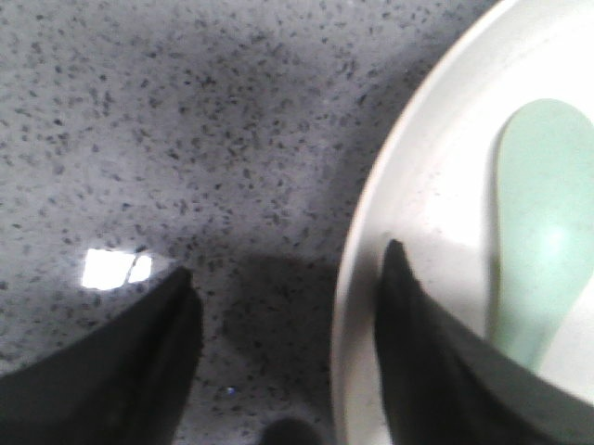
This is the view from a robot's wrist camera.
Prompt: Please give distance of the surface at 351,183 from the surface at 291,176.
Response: 18 millimetres.

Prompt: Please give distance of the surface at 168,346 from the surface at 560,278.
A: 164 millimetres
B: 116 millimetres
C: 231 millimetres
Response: B

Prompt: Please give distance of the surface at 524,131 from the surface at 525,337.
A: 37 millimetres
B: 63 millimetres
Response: B

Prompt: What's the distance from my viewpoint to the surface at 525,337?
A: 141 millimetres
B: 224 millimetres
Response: A

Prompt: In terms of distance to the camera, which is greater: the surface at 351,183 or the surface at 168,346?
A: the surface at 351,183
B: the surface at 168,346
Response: A

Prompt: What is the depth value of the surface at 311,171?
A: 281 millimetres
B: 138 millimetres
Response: B

